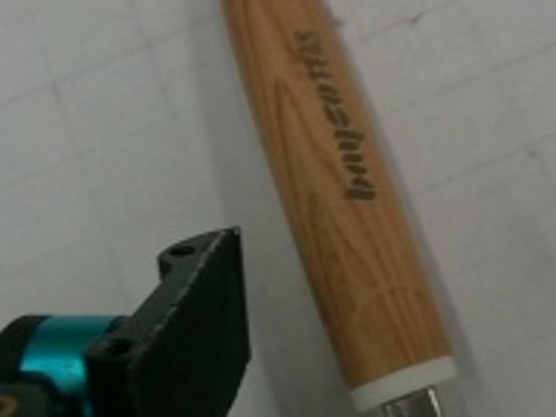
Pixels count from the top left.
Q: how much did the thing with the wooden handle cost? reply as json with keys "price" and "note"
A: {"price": null, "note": "can't tell the price from the photo"}
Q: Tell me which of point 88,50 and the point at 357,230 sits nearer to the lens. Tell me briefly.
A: The nearer one is the point at 357,230.
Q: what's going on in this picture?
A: a wooden-handled tool with a white collar and a metal end lies on a pale surface with faint lines, with a black and teal gripper part at the lower left.
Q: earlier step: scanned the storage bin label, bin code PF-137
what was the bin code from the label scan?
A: it was PF-137
